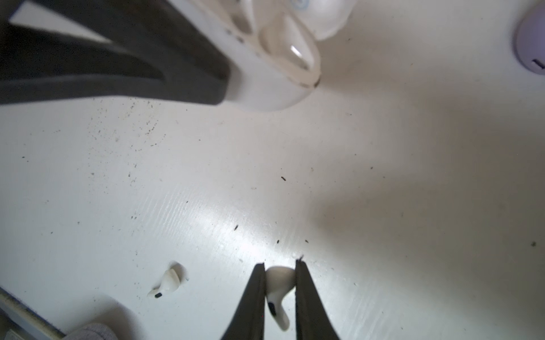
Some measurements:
How far into the scene is the spot at (463, 284), counting from the camera, in centimeters? Answer in a sentence. Answer: Relative to the camera, the spot at (463, 284) sits at a depth of 13.5 cm.
The white earbud located at (278, 282) and the spot at (60, 155): which one is nearer to the camera? Answer in a sentence. Not visible? Then just say NOT_FOUND. Answer: In the comparison between the white earbud located at (278, 282) and the spot at (60, 155), the closer to the camera is the white earbud located at (278, 282).
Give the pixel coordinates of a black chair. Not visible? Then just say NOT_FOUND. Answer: NOT_FOUND
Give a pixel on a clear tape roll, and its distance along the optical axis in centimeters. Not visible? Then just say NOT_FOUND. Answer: NOT_FOUND
What is the Euclidean distance between the spot at (394, 125) and the spot at (424, 286), in centimeters? Answer in a sentence. Answer: The actual distance between the spot at (394, 125) and the spot at (424, 286) is close to 11.2 cm.
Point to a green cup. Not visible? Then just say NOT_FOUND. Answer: NOT_FOUND
